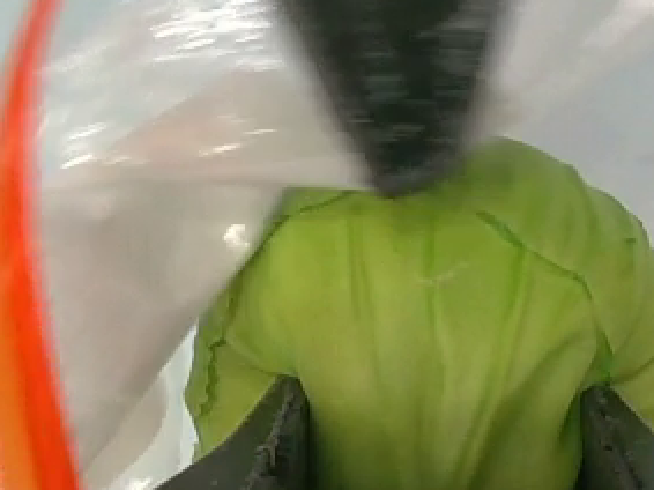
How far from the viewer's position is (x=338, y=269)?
122mm

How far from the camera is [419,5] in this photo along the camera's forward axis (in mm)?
112

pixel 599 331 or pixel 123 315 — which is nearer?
pixel 599 331

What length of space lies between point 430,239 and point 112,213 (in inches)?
1.97

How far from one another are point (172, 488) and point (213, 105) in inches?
2.35

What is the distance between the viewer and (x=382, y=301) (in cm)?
11.9

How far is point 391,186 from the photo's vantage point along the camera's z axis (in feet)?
0.396

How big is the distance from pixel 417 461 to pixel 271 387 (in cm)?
2.3

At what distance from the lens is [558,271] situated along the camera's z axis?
0.390 feet

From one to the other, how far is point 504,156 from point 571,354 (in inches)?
1.24

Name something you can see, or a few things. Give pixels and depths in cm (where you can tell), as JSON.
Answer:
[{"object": "orange-red zipper", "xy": [21, 266]}, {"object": "green cabbage", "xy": [437, 428], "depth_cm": 11.5}]

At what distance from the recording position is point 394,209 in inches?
4.86

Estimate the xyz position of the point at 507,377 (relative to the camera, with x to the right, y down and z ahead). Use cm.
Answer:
(2.3, 1.7, 11.5)

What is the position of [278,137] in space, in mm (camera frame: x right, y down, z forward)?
(-6, -15, 132)

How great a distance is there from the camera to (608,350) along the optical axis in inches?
4.74

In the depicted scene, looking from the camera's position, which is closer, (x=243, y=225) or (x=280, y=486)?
(x=280, y=486)

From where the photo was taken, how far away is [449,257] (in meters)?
0.119
